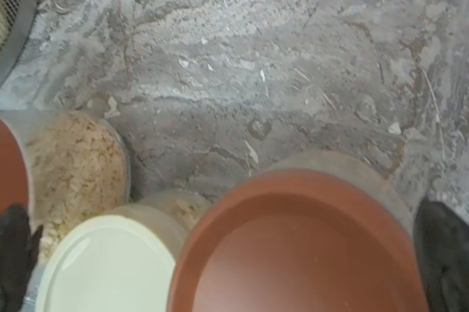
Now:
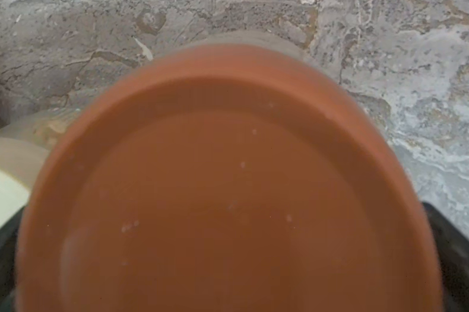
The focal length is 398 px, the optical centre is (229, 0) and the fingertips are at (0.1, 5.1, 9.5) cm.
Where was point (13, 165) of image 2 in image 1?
[159, 229]
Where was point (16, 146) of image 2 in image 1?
[158, 215]
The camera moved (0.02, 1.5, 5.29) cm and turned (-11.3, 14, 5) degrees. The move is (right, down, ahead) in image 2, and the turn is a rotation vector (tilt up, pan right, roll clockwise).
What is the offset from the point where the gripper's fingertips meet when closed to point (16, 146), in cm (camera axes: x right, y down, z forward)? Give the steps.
In image 1: (158, 215)
Lens distortion: small
Without the rotation = (158, 215) rotated by (11.3, -14, -5) degrees = (78, 142)
Shift in x = 78 − 16 = 62 px
Pixels from centre = 78 − 229 = -151 px
Depth = (focal length × move right − pixels from centre × move ahead) / shift = (398 × 0.02 − (-151) × 5.29) / 62 = (7.96 − (-798.79)) / 62 = 806.75 / 62 = 13.0 cm
Right of the camera ≈ -6.9 cm
Down from the camera ≈ 4.5 cm
From the fingertips = (right, down, depth) − fingertips = (-6.9, 4.5, 13.0) − (0.1, 5.1, 9.5) = (-7.0, -0.6, 3.5) cm
Between the fingers? no
